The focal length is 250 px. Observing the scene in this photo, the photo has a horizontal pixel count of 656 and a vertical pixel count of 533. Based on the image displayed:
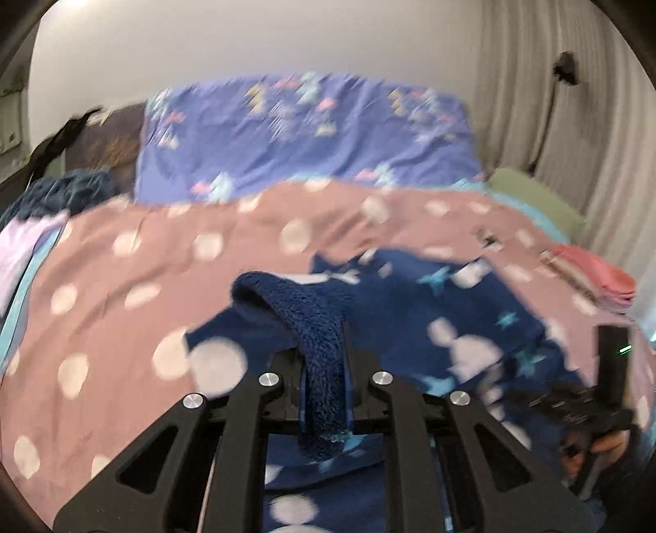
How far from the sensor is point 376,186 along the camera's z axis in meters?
0.88

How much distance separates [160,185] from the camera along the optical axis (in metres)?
0.67

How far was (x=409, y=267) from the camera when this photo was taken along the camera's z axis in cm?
33.2

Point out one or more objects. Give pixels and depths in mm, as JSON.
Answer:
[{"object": "green cushion", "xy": [533, 193], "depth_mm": 808}, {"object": "pink dotted bedspread", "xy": [123, 263], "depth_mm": 389}, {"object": "navy fleece garment", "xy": [463, 312], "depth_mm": 273}, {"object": "purple patterned pillow", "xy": [308, 131], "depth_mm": 826}]

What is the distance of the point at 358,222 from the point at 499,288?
340mm

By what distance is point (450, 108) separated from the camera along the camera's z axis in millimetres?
925

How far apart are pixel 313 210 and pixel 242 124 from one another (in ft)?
1.66

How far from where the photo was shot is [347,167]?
2.890ft

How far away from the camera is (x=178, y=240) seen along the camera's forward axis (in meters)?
0.48

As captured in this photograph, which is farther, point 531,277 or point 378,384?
point 531,277

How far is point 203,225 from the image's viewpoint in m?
0.54

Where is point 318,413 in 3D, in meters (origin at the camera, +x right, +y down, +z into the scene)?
(-0.002, 0.051, 0.077)

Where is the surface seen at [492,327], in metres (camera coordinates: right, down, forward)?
(0.204, 0.074, 0.252)

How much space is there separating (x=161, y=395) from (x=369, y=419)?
0.829 feet

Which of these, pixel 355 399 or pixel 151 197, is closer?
pixel 355 399

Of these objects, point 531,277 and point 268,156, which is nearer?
point 531,277

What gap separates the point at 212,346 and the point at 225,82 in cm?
95.5

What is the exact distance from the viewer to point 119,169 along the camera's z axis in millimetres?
672
